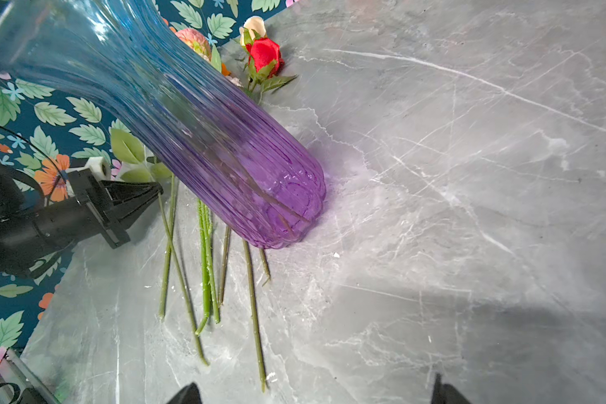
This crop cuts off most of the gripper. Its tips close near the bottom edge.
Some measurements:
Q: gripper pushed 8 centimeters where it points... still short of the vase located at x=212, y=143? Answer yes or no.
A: yes
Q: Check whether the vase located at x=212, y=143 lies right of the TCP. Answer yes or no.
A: no
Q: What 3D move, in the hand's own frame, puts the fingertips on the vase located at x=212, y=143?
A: 7.0 centimeters left, then 5.6 centimeters up, then 14.4 centimeters forward
